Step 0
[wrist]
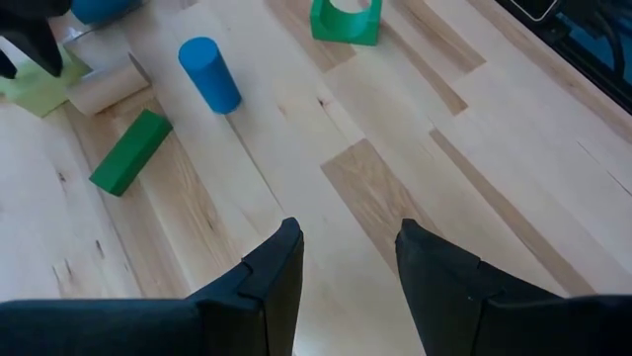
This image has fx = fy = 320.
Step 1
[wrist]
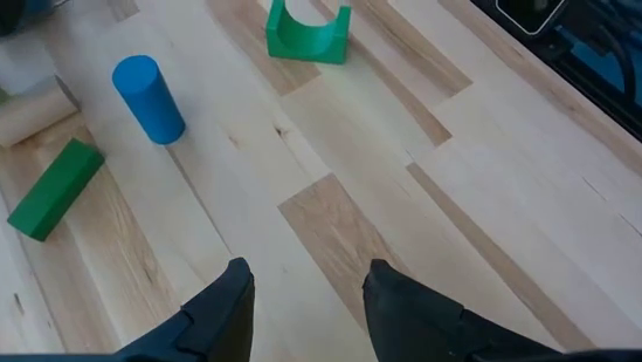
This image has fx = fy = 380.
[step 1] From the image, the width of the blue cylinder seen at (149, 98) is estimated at 2.8 cm.
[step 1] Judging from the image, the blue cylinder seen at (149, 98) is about 6.5 cm long.
